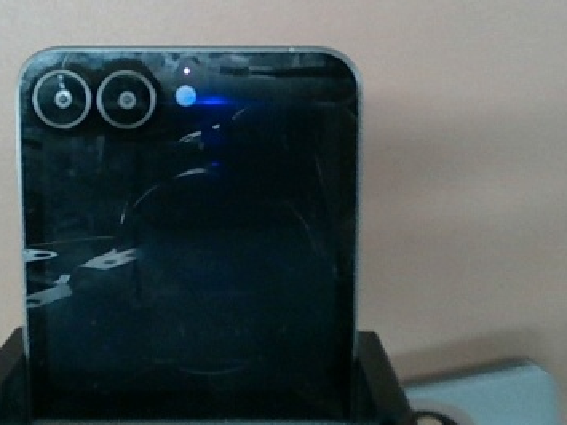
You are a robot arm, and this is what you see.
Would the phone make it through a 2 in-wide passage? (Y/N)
N.
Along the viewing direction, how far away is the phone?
5 in.
